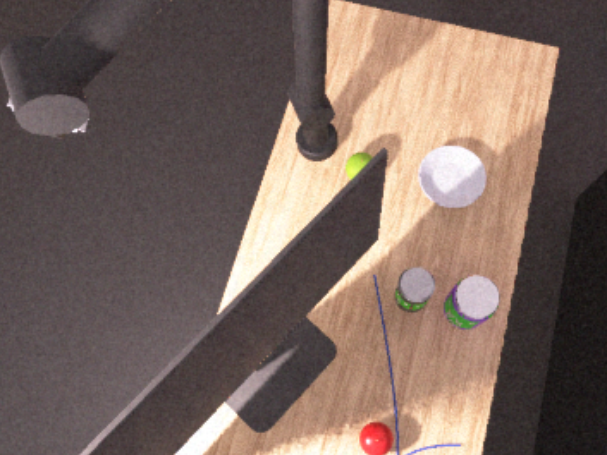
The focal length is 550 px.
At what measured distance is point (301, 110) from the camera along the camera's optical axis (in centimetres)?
101.3

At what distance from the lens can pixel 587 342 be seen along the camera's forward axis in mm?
1428

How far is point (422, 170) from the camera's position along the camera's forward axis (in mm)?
1128

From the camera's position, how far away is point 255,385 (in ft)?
3.399

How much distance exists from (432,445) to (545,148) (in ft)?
4.447

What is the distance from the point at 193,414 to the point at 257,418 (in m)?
0.219

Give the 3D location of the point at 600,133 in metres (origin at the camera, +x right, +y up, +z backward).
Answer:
(1.097, 0.349, -1.940)

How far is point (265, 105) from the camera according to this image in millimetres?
2105

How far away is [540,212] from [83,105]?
166.1cm

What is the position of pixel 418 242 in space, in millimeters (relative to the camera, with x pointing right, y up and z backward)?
(237, -32, -1102)

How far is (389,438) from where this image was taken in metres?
0.944

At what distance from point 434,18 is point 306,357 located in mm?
1635

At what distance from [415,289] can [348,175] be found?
0.301 m

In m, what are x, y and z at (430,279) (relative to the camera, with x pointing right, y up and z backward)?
(0.227, -0.092, -0.953)

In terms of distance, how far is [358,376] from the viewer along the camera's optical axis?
1031 millimetres

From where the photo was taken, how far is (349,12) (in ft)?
4.238

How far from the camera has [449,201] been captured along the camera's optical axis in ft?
3.642
